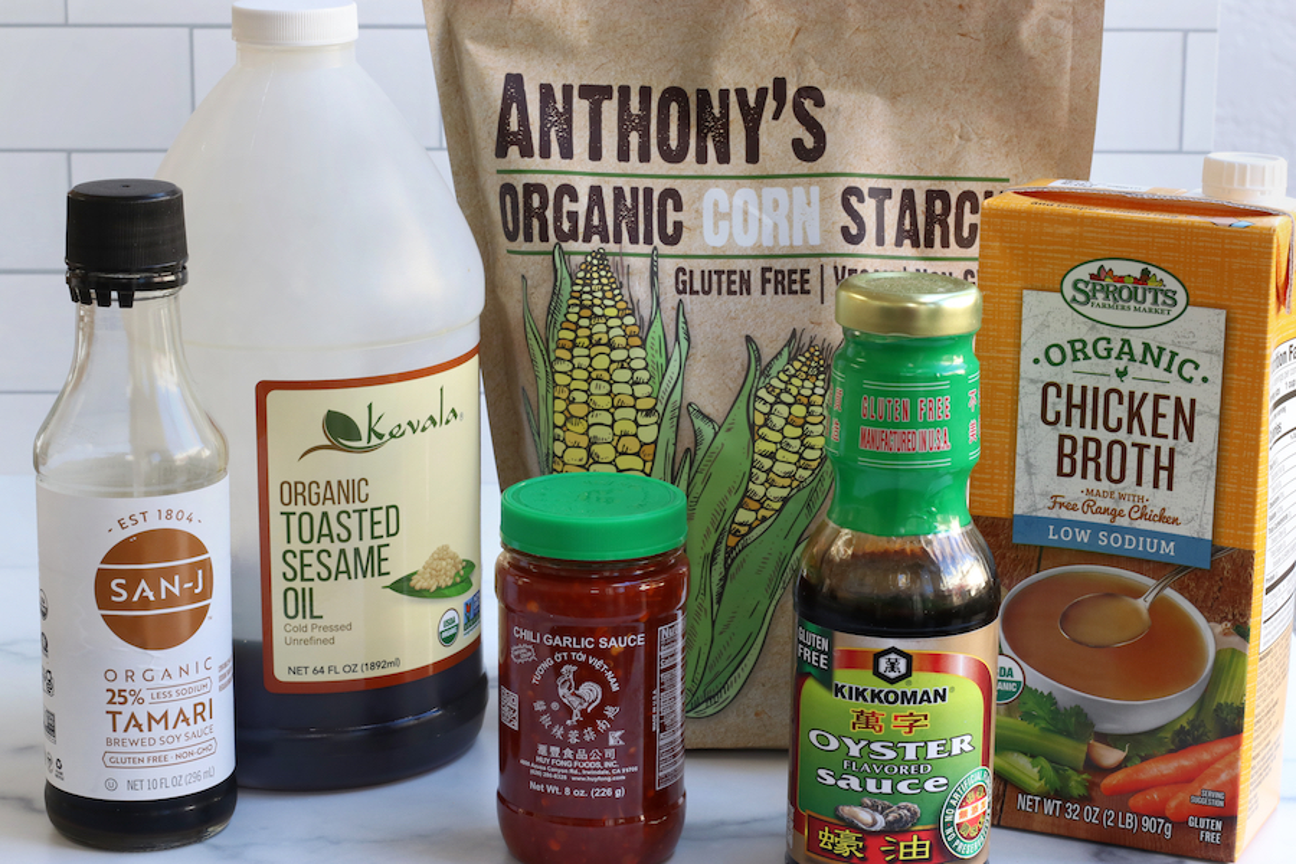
(1) Could a parallel gripper set to 10 cm close around the tamari soy sauce bottle at (133, 549)? Answer yes or no.
Solution: Yes.
(2) So how long's the green bottle cap at (592, 517)?
Solution: Around 5.6 cm.
(3) Length of the tamari soy sauce bottle at (133, 549)?
Solution: Around 20.6 cm.
